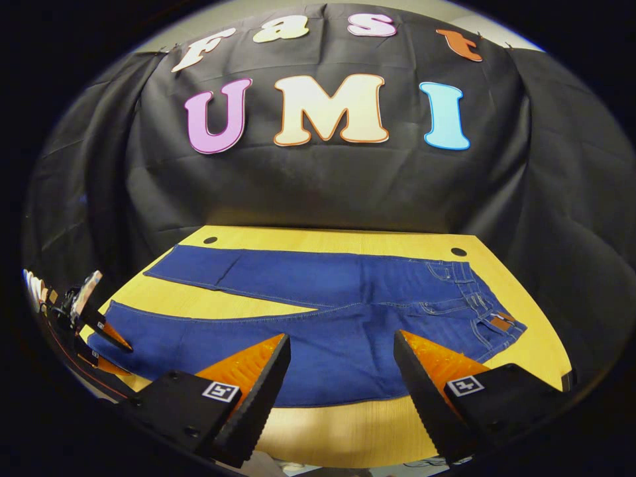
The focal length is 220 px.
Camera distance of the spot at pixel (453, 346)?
26.4 cm
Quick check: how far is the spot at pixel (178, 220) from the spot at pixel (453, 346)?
107.4 cm
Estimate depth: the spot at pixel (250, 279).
47.6 cm
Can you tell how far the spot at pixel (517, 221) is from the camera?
60.7 cm
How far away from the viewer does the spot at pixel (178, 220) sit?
81.7 cm
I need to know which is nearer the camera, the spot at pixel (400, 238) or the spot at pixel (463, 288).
the spot at pixel (463, 288)
